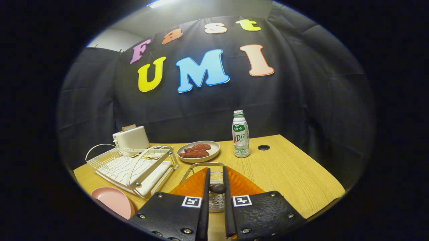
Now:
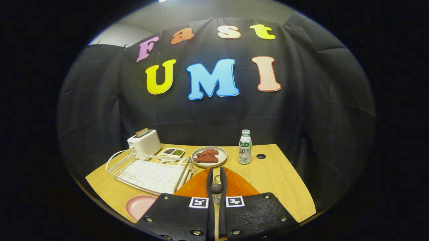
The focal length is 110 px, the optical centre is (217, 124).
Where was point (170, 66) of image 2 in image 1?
[160, 63]
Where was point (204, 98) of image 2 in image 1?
[193, 89]
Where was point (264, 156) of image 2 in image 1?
[267, 148]
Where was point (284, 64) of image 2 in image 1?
[273, 49]
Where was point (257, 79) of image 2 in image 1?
[247, 65]
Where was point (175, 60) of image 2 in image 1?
[164, 57]
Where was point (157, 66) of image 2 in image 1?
[148, 65]
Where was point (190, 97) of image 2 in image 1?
[179, 90]
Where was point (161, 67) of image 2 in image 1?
[152, 65]
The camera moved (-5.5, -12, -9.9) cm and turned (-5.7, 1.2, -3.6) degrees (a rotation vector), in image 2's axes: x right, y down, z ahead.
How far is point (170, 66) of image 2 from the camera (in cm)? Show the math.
In image 1: (160, 63)
Lens distortion: too large to triangulate
Estimated depth ≈ 67.3 cm
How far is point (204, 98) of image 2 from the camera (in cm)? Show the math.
In image 1: (193, 89)
Lens distortion: too large to triangulate
Estimated depth ≈ 70.2 cm
